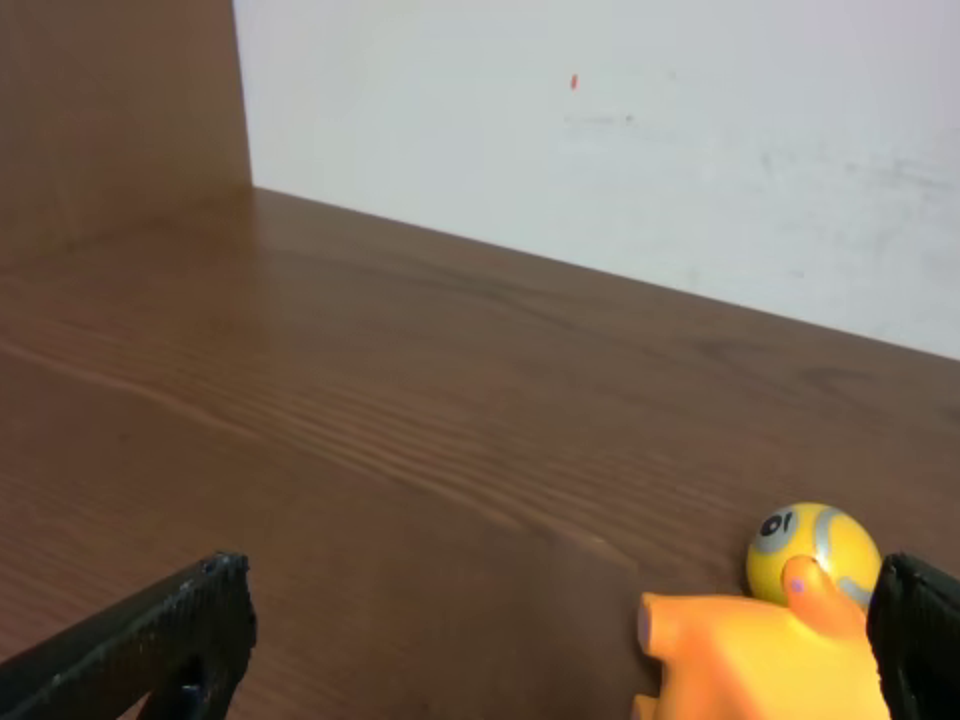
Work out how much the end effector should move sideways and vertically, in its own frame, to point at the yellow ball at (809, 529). right: 112 millimeters and down: 117 millimeters
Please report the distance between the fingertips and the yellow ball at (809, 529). 221 millimeters
